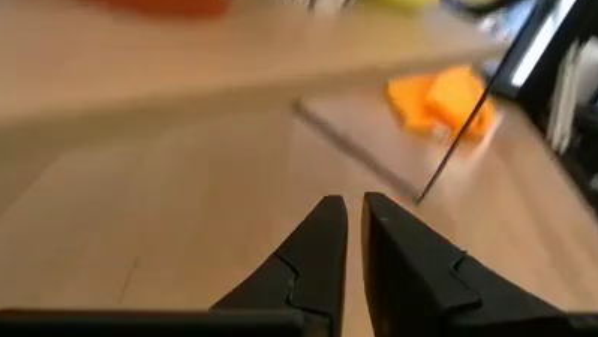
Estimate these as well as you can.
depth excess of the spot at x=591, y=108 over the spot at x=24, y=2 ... 61.0 centimeters
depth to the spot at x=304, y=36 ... 18.7 centimeters
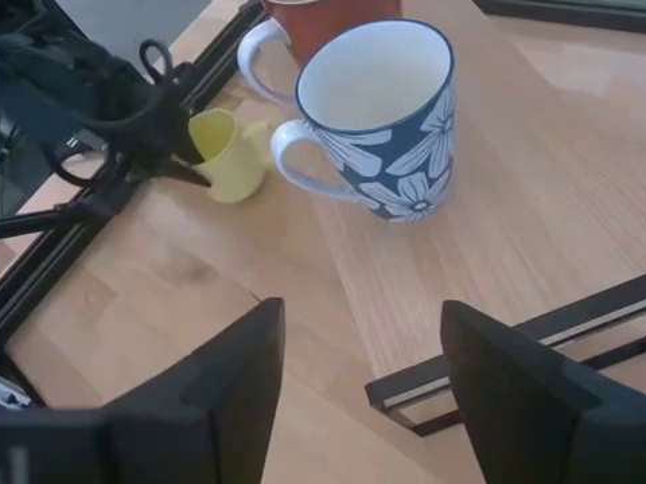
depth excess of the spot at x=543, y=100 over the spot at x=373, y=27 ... 6.7 centimeters
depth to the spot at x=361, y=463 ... 37.4 centimeters
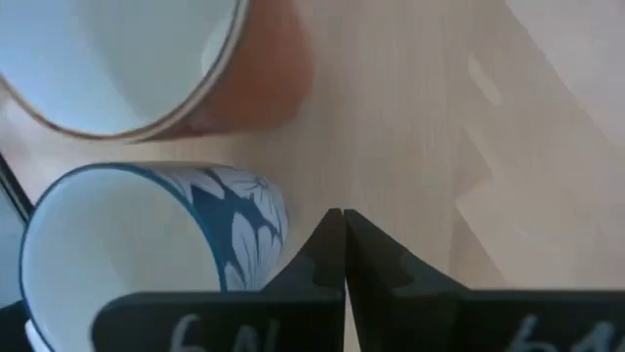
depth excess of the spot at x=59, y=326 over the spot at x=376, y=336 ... 5.0 centimeters
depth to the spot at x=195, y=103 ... 9.0 centimeters
